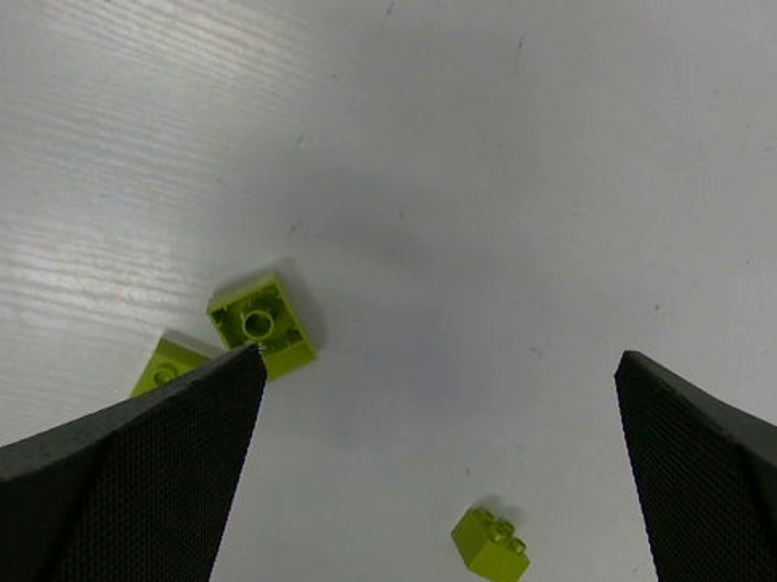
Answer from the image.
Which direction and how far sideways to align the fingertips with the yellow-green lego near 493,552? Tell me briefly.
=> About 0.022 m right, I think.
What left-right shift would put the TCP in line with the small dark green lego near 256,311? Tell me briefly.
=> 0.083 m left, roughly.
What forward distance along the approach axis separates the fingertips from the yellow-green lego near 493,552? Tell me briefly.
=> The yellow-green lego near 493,552 is 0.019 m ahead.
In the approach direction, what's the distance between the fingertips and the small dark green lego near 256,311? Tell me briefly.
=> Estimated 0.079 m.
